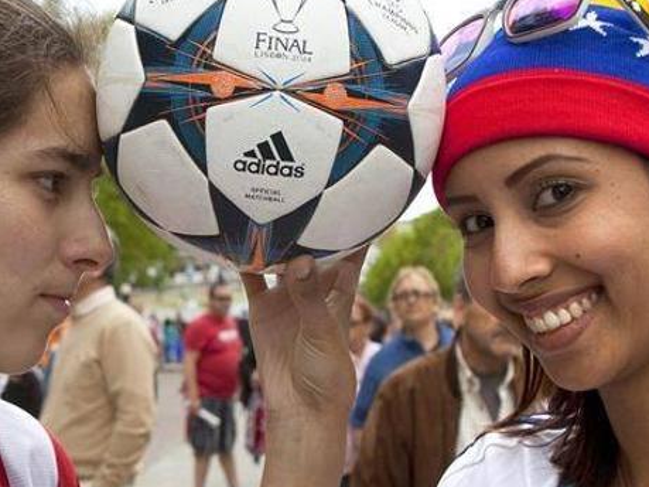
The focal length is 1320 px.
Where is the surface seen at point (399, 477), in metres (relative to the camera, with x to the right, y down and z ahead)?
(0.29, 0.91, 5.15)

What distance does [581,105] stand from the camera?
219 cm

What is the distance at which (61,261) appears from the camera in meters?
2.31

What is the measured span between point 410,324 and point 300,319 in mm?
5537

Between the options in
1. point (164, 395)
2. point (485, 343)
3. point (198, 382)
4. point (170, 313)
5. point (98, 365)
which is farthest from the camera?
point (170, 313)

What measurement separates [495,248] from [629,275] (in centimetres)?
23

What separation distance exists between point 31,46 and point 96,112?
17 cm

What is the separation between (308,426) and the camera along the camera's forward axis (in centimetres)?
262

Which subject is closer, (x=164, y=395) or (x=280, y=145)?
(x=280, y=145)

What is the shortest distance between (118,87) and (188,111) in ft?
0.48

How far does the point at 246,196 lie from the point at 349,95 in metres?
0.25

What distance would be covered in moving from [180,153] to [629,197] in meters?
0.76

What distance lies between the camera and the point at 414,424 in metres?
5.24

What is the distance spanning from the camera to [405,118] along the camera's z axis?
229 cm

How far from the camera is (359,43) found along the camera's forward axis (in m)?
2.26

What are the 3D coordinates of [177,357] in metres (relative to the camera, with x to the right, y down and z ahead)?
(-4.96, 3.84, 44.23)

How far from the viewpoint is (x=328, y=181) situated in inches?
89.9

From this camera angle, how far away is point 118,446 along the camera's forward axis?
21.2 ft

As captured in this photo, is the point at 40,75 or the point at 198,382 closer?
the point at 40,75

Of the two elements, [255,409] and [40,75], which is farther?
[255,409]

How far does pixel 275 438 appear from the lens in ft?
8.62

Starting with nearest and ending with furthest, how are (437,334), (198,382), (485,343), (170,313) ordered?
(485,343)
(437,334)
(198,382)
(170,313)

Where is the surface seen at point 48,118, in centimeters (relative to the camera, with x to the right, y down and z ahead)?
(-49, -22, 231)
